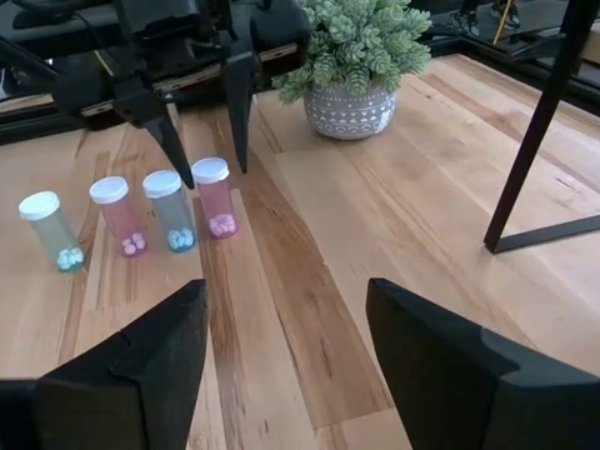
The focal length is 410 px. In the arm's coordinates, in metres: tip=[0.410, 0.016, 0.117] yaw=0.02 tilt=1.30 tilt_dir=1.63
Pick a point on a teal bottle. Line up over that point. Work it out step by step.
Teal bottle: pixel (53, 230)
Where the gripper would land: below the picture
Offset right in the picture ≈ -0.172 m
Offset up in the picture ≈ 0.158 m
Picture right, in the arm's axes = (cos(yaw), sin(yaw)) = (cos(0.02), sin(0.02)) = (1.000, 0.020)
Picture up, in the arm's axes = (-sin(yaw), cos(yaw)) = (-0.020, 1.000)
Move = offset right × picture right + offset up × picture up = -0.172 × (1.000, 0.020) + 0.158 × (-0.020, 1.000) = (-0.175, 0.155) m
Goal = tip + move = (0.410, 0.016) + (-0.175, 0.155) = (0.235, 0.171) m
Distance to move = √((-0.175)² + 0.155²) = 0.234 m
Already lined up (within 0.02 m)? 0.234 ≥ 0.02, so no
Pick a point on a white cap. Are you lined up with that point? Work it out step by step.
White cap: pixel (210, 170)
Where the gripper would land: below the picture
Offset right in the picture ≈ -0.053 m
Offset up in the picture ≈ 0.184 m
Picture right, in the arm's axes = (cos(yaw), sin(yaw)) = (cos(0.02), sin(0.02)) = (1.000, 0.020)
Picture up, in the arm's axes = (-sin(yaw), cos(yaw)) = (-0.020, 1.000)
Move = offset right × picture right + offset up × picture up = -0.053 × (1.000, 0.020) + 0.184 × (-0.020, 1.000) = (-0.057, 0.183) m
Goal = tip + move = (0.410, 0.016) + (-0.057, 0.183) = (0.353, 0.199) m
Distance to move = √((-0.057)² + 0.183²) = 0.192 m
Lined up (within 0.02 m)? 0.192 ≥ 0.02, so no
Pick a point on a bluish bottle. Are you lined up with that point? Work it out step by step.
Bluish bottle: pixel (170, 209)
Where the gripper would land: below the picture
Offset right in the picture ≈ -0.085 m
Offset up in the picture ≈ 0.169 m
Picture right, in the arm's axes = (cos(yaw), sin(yaw)) = (cos(0.02), sin(0.02)) = (1.000, 0.020)
Picture up, in the arm's axes = (-sin(yaw), cos(yaw)) = (-0.020, 1.000)
Move = offset right × picture right + offset up × picture up = -0.085 × (1.000, 0.020) + 0.169 × (-0.020, 1.000) = (-0.088, 0.167) m
Goal = tip + move = (0.410, 0.016) + (-0.088, 0.167) = (0.322, 0.183) m
Distance to move = √((-0.088)² + 0.167²) = 0.189 m
Lined up (within 0.02 m)? 0.189 ≥ 0.02, so no
